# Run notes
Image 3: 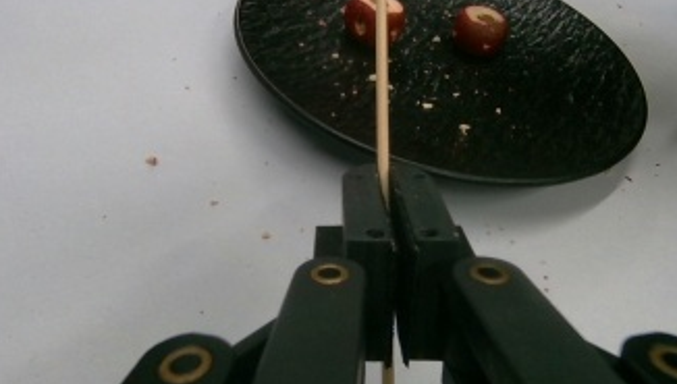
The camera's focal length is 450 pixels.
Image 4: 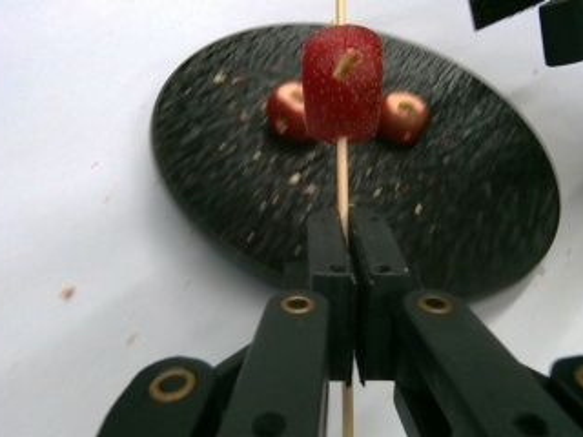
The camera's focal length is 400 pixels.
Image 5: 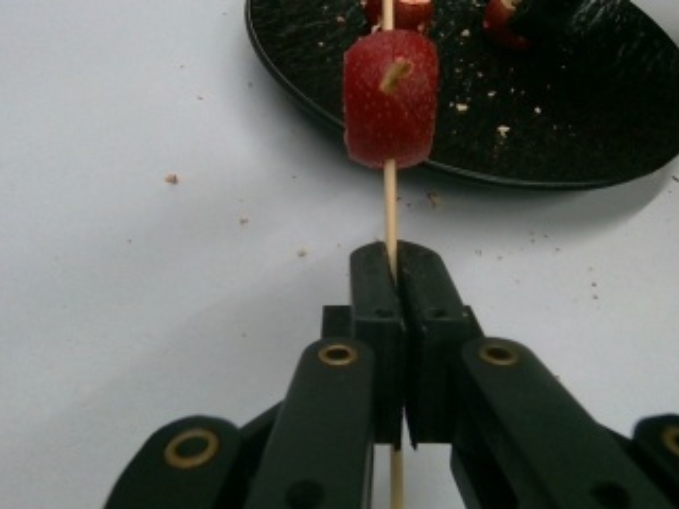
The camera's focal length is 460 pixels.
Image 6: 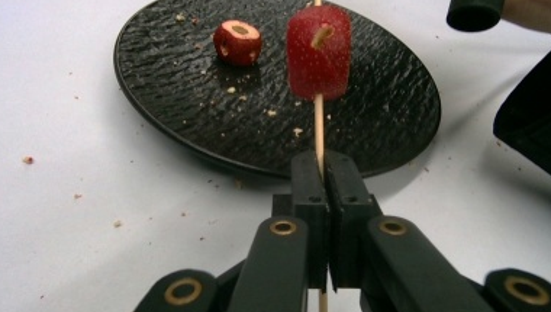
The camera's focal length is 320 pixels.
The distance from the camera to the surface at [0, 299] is 4 inches.
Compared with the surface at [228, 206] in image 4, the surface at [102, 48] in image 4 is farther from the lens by 3 inches.
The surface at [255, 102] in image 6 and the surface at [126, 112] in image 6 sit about 3 inches from each other.
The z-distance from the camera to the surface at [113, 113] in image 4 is 9 inches.
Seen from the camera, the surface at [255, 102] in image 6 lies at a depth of 8 inches.
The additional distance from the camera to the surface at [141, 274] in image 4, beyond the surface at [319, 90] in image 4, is 3 inches.
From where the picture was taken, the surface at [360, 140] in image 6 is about 7 inches away.
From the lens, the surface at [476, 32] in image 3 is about 9 inches away.
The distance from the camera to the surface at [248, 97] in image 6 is 8 inches.
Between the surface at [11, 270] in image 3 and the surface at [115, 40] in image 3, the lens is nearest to the surface at [11, 270] in image 3.
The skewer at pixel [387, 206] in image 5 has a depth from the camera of 4 inches.
